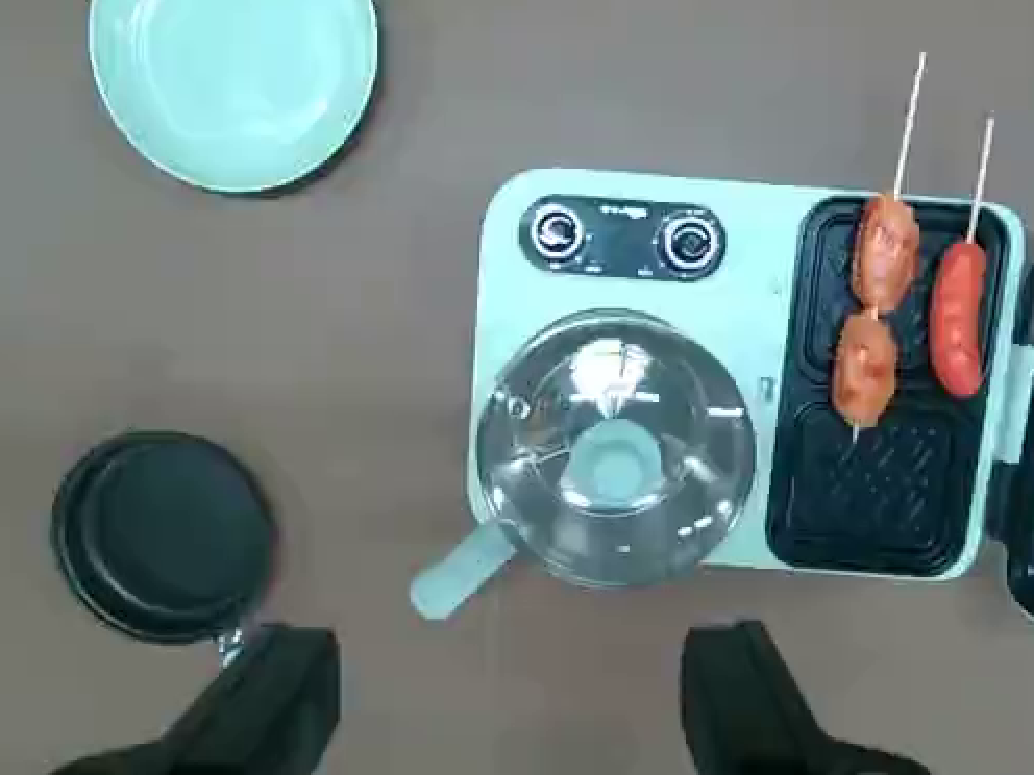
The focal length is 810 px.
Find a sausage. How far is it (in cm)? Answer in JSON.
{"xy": [957, 294], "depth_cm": 51.4}
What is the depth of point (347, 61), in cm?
56.4
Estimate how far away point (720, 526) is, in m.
0.47
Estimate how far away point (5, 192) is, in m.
0.59
